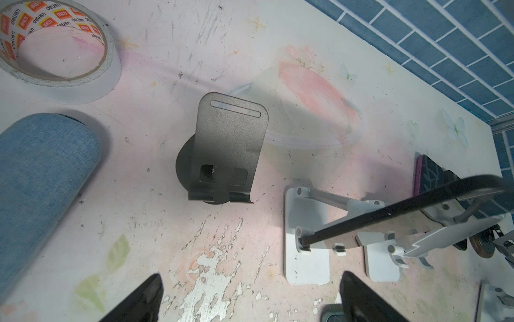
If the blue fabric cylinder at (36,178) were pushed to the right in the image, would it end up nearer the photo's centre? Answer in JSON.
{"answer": "yes"}
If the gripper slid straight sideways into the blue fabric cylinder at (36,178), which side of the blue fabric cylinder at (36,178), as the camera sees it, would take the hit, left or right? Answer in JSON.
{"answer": "right"}
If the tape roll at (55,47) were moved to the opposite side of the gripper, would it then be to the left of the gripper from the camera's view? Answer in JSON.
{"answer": "no"}
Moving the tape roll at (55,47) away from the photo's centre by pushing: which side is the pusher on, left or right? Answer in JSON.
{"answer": "right"}
